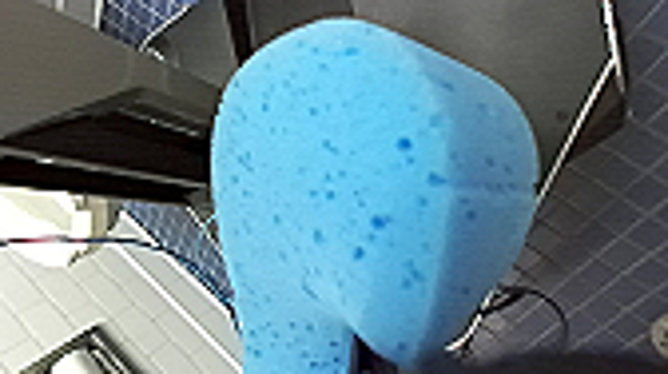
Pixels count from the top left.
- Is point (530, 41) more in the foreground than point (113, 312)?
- yes
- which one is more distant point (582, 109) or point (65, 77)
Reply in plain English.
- Looking at point (582, 109) and point (65, 77), the one further back is point (582, 109).
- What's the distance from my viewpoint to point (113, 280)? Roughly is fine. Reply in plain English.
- By my estimate, point (113, 280) is 1082 mm from the camera.
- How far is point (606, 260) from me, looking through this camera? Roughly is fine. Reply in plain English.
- In this image, the depth of point (606, 260) is roughly 621 mm.
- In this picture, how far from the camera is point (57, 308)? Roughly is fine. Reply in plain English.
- Point (57, 308) sits 969 mm from the camera.
